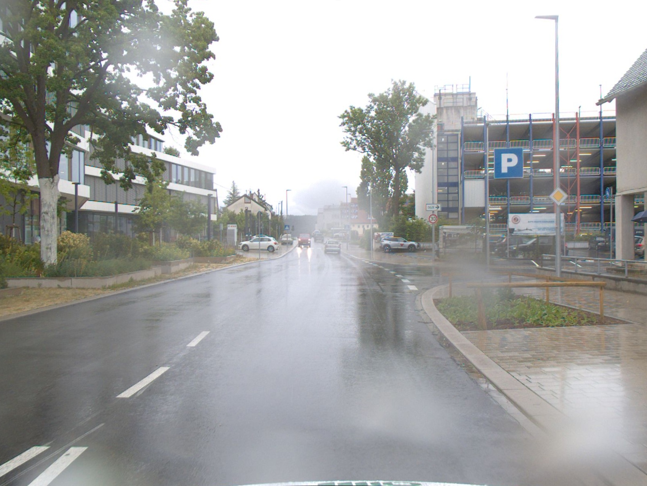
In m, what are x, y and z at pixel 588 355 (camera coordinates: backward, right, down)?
(-8.35, 3.42, 1.38)

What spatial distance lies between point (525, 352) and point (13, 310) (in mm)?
10305

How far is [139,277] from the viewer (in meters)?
22.4

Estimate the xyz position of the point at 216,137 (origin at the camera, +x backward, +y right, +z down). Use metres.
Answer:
(-24.51, -4.00, -3.75)

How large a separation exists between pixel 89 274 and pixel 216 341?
10.8 meters

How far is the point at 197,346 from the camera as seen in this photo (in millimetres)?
9339

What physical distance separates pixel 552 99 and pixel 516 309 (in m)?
9.31

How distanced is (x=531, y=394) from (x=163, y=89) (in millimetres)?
19771

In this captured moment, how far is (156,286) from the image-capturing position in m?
20.7

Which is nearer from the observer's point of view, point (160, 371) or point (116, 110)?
point (160, 371)

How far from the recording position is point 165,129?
79.8 feet

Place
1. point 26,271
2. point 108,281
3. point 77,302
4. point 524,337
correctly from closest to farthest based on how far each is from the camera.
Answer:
point 524,337, point 77,302, point 108,281, point 26,271

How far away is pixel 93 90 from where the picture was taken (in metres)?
21.1

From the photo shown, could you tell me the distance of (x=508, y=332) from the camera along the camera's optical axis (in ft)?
35.3

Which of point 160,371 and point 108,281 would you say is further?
point 108,281

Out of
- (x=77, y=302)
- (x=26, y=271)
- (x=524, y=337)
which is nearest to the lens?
(x=524, y=337)

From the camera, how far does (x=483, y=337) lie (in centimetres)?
1025

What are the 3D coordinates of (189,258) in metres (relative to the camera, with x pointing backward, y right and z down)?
(-33.52, -6.85, 0.77)

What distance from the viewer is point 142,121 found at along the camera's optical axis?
23.5m

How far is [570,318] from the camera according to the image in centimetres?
1164

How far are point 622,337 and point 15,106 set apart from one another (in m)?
19.1

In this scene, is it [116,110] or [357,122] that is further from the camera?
[357,122]

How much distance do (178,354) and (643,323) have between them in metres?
7.70
